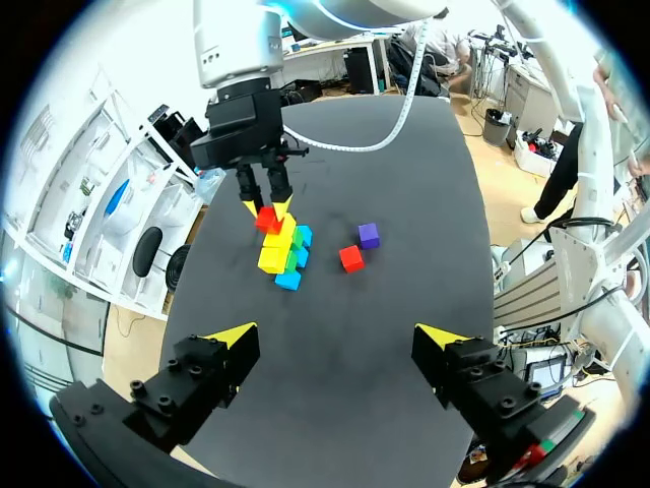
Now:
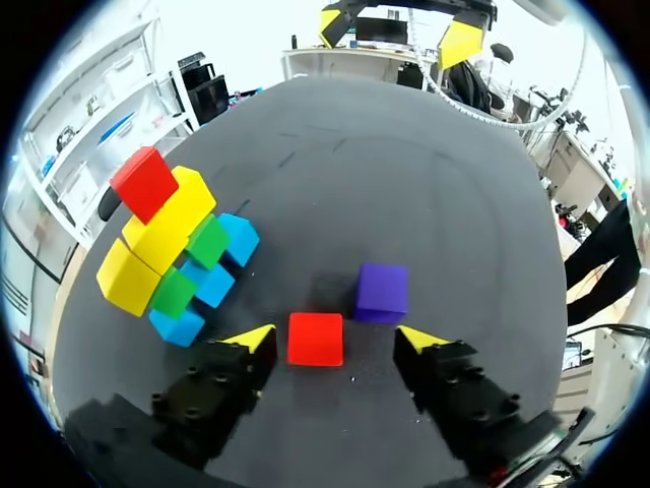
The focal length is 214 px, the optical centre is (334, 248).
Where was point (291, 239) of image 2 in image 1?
[326, 227]
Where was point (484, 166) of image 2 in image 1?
[416, 150]
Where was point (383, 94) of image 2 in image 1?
[340, 113]
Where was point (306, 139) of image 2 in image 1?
[308, 172]
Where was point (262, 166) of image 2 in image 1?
[292, 196]
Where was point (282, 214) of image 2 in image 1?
[316, 218]
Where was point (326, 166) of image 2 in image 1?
[327, 186]
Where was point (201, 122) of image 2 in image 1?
[190, 165]
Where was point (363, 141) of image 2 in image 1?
[340, 163]
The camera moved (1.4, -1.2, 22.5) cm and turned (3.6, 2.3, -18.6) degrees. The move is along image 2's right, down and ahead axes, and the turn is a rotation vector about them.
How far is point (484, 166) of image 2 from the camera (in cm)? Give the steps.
Same point in image 1: (416, 150)
Lens distortion: too large to triangulate
Estimated depth ≈ 24.3 cm
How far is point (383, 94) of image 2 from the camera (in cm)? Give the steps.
Same point in image 1: (340, 113)
Lens distortion: too large to triangulate
Estimated depth ≈ 38.8 cm
